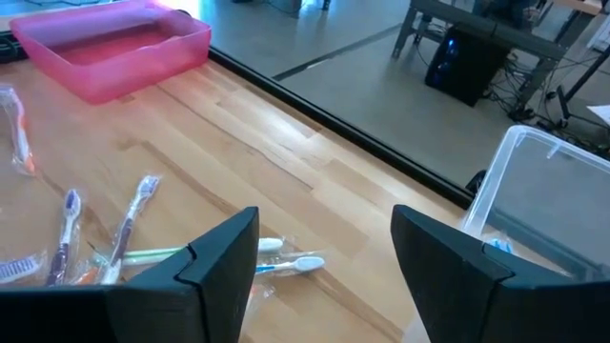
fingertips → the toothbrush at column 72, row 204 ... 34.0cm
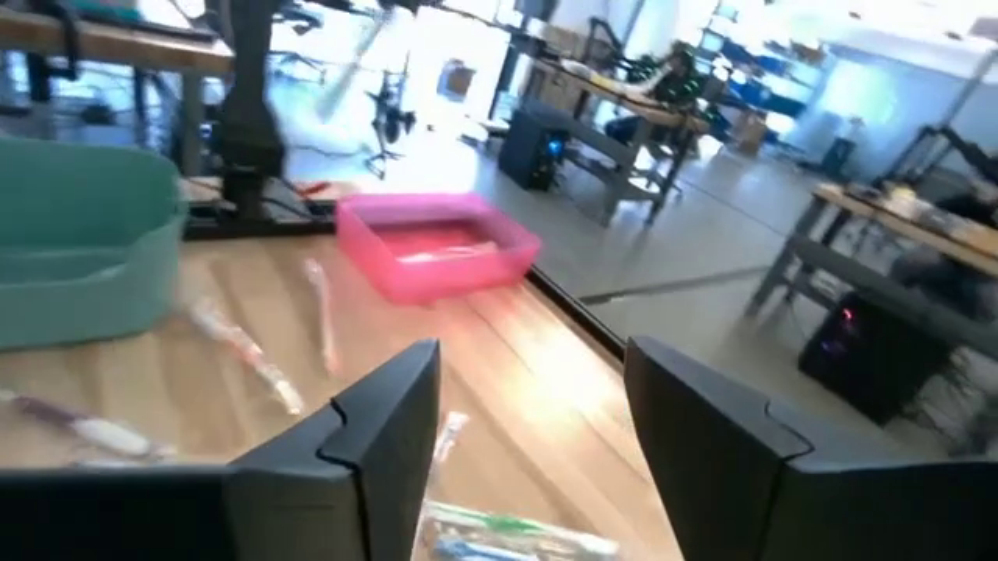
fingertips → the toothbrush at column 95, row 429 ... 41.5cm
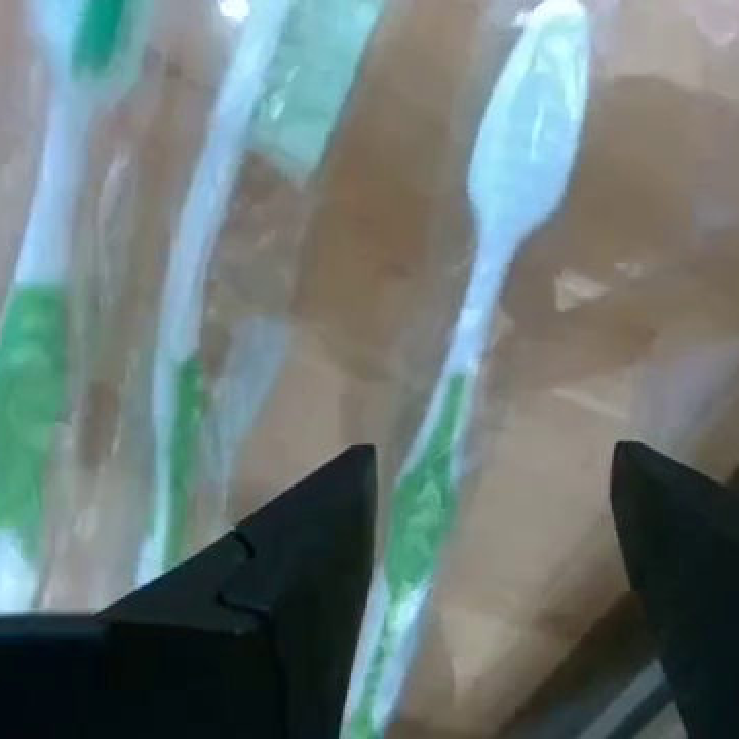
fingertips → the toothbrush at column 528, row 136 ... 5.5cm
